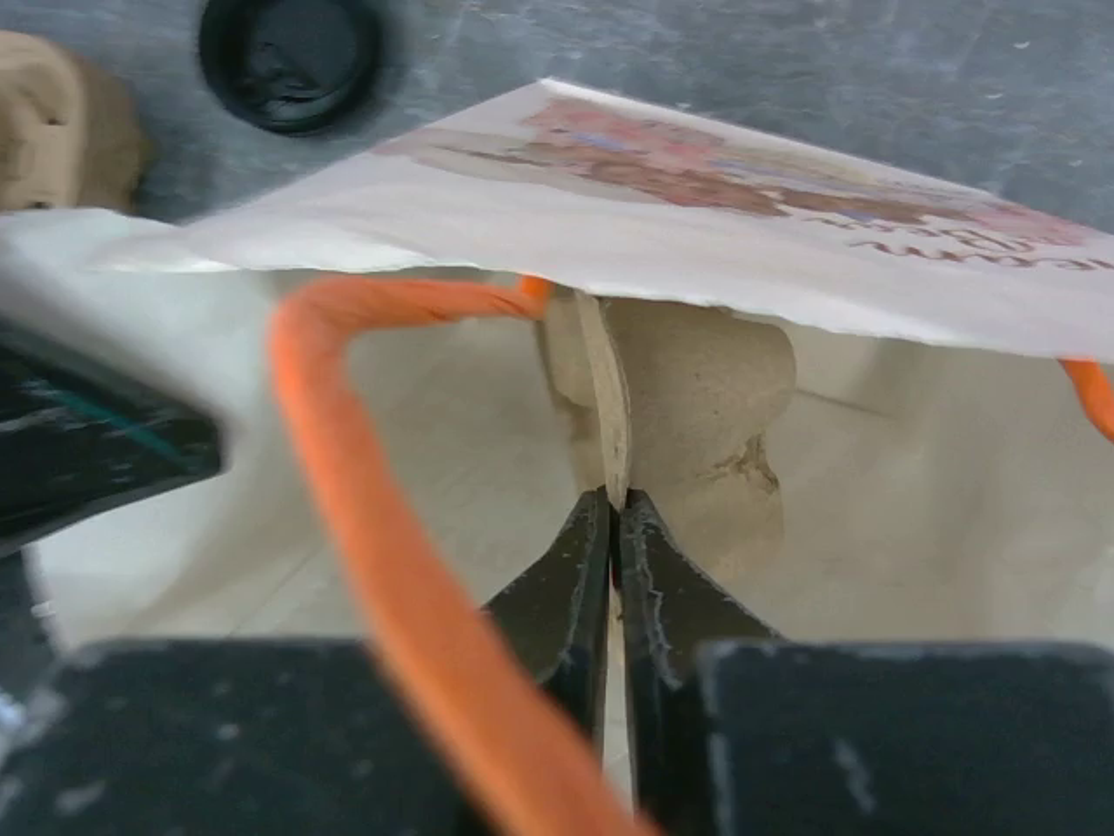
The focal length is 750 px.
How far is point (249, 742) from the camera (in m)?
0.031
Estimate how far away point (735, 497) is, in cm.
17.2
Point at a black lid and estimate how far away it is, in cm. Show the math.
Position in the image: (291, 51)
Endpoints: (202, 67), (378, 67)
Apparent size = 378 - 202 = 176 px
Real size ≈ 9.4 cm
Distance from the camera = focal length · real size / apparent size = 750 · 9.4 / 176 = 40.1 cm
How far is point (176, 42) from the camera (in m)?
0.422
